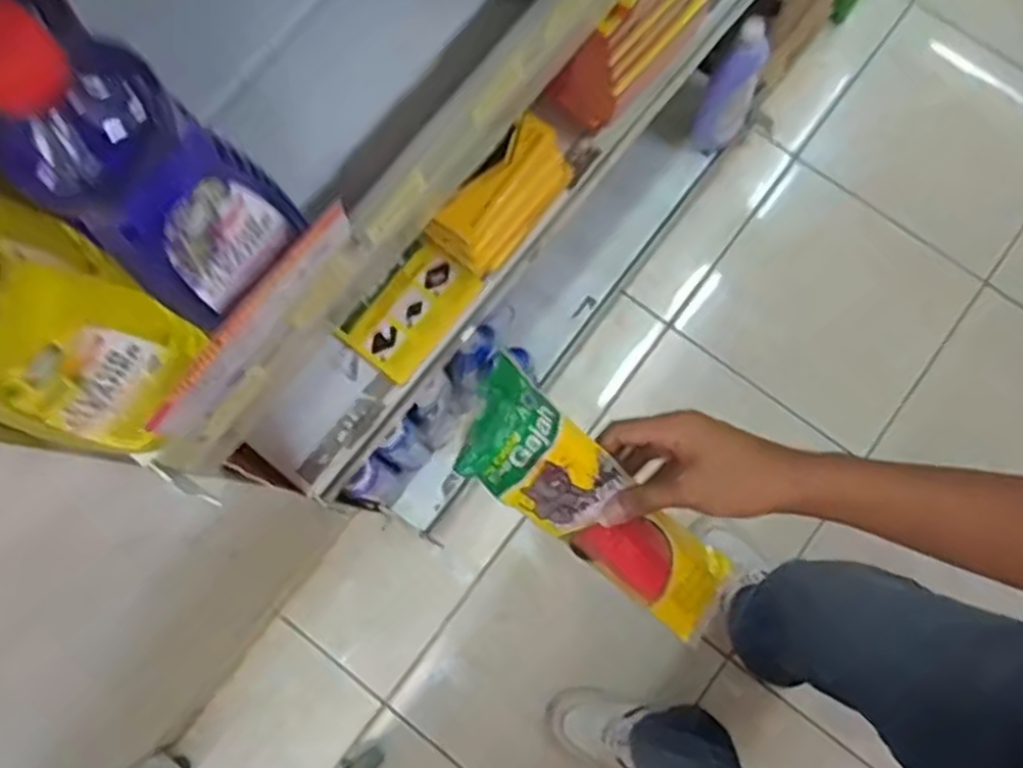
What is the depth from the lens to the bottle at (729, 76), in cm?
115.8
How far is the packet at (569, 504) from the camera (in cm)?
54.4
